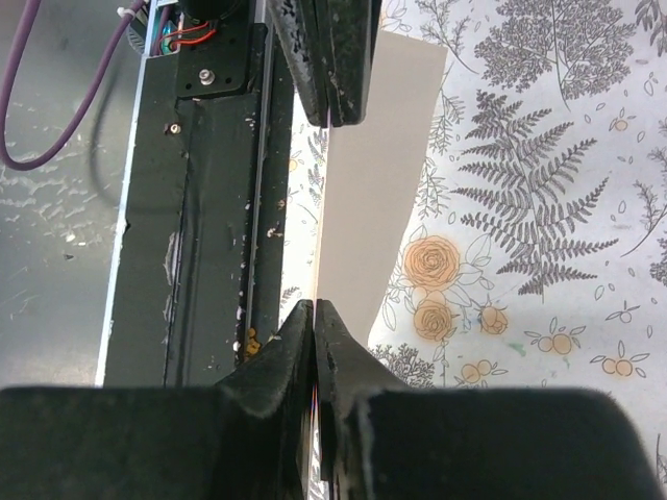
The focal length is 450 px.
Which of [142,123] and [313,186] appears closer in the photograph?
[313,186]

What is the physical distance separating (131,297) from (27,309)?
11.4cm

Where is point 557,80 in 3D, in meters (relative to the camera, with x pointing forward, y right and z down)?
(0.333, 0.163, -0.123)

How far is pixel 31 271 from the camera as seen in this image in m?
0.41

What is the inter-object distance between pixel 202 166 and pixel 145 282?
112 millimetres

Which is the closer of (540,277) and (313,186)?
(540,277)

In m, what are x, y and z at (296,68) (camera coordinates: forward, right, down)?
(0.090, -0.007, -0.036)

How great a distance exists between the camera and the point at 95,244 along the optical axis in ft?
1.31

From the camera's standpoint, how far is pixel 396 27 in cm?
37.6

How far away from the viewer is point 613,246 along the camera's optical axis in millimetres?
300

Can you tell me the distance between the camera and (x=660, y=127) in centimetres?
30.9

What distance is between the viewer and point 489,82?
34.6 centimetres

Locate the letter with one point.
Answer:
(380,177)

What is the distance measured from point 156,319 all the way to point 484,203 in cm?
27.3

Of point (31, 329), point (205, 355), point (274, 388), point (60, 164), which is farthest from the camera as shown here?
point (60, 164)

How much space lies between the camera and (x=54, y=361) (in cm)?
38.3

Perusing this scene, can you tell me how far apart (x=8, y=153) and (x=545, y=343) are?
524 mm

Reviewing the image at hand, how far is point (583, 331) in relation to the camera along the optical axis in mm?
293
